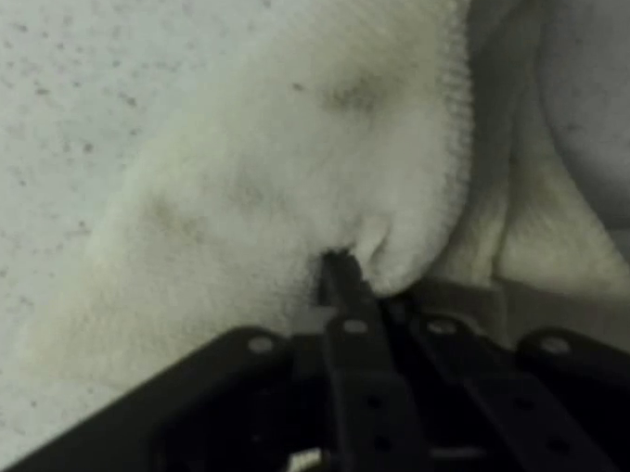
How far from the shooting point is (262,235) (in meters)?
0.16

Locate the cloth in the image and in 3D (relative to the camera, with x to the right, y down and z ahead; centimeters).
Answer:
(263, 152), at (-1.2, -1.9, 15.2)

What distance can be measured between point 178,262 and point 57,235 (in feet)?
0.14

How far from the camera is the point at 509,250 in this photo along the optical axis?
0.16m

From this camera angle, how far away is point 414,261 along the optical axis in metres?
0.15

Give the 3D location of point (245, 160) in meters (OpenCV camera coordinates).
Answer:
(-0.016, -0.017, 0.153)

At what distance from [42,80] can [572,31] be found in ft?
0.40

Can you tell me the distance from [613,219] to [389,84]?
0.07 meters

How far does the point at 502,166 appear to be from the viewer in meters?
0.16

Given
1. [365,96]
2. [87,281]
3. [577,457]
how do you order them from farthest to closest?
[87,281], [365,96], [577,457]

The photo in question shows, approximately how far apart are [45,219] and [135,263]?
0.04 meters

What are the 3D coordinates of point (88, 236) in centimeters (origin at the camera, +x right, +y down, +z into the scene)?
(-6.2, 0.0, 18.0)

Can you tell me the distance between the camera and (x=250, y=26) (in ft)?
0.50

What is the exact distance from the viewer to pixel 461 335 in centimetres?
13.0

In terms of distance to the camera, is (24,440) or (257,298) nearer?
(257,298)

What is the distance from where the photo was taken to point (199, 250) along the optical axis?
162mm

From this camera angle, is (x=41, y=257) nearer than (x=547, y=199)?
No

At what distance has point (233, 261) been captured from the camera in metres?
0.16
